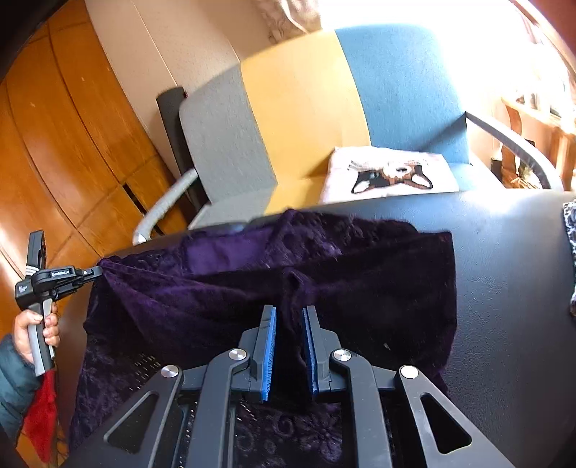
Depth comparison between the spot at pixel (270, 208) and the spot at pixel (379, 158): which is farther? the spot at pixel (270, 208)
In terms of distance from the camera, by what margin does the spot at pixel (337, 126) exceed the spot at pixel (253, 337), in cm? 56.7 cm
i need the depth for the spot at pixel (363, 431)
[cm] 4.1 cm
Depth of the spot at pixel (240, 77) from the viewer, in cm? 62.1 cm
